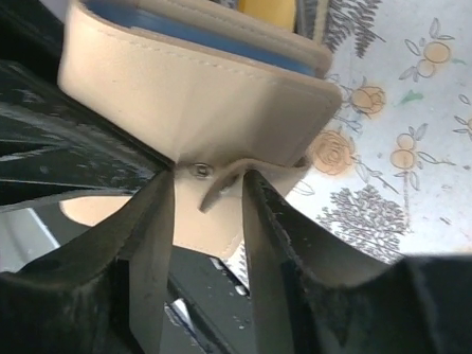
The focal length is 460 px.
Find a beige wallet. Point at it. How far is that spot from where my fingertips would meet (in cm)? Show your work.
Where the fingertips would meet: at (207, 180), depth ≈ 14.9 cm
Beige wallet: at (232, 113), depth ≈ 12.9 cm
Ahead = object depth - fingertip depth = 12.9 - 14.9 = -2.0 cm
Right of the fingertips ≈ 0.7 cm
Down from the fingertips ≈ -2.1 cm
Distance = √(ahead² + right² + down²) = √((-2.0)² + 0.7² + (-2.1)²) = 3.0 cm
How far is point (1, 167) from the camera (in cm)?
15.3
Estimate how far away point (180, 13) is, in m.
0.125
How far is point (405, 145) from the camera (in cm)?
25.7
